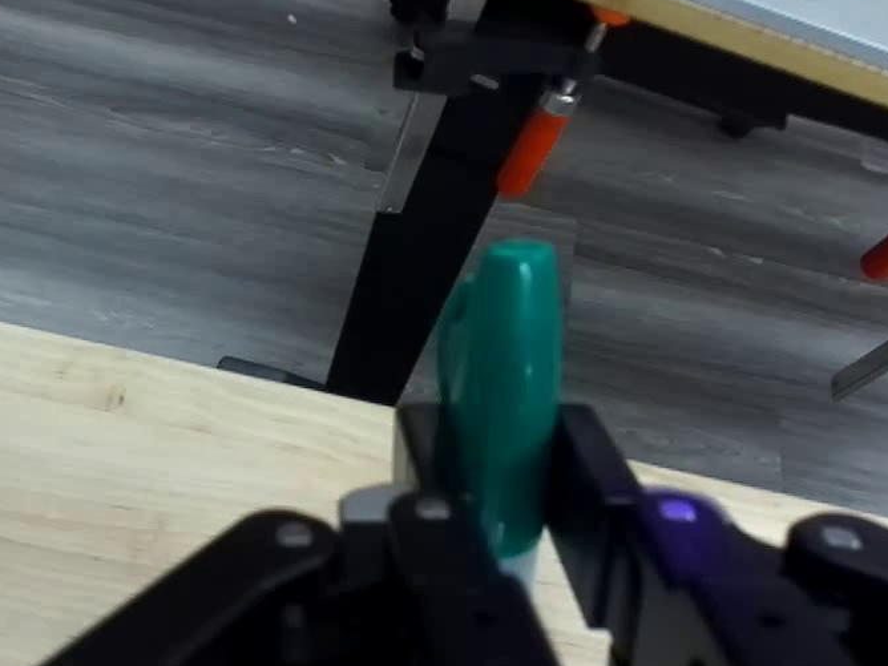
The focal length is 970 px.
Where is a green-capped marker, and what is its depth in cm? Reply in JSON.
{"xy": [497, 334], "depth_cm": 15.4}
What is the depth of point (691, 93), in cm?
51.1
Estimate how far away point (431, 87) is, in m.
0.521
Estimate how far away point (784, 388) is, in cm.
142.2
